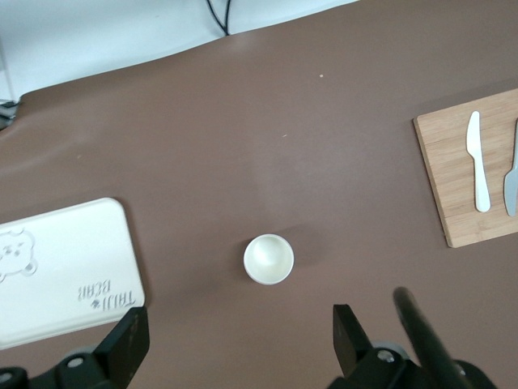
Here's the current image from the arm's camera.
Query: How wide does the upright cup seen at (269, 258) measure?
Result: Probably around 7.9cm.
Query: Taking depth into account, what's the distance between the cutting board seen at (452, 175) and the tray seen at (57, 268)?
Result: approx 73.5cm
Query: Work out whether the tray seen at (57, 268) or the upright cup seen at (269, 258) is the more distant one.
Result: The tray is farther.
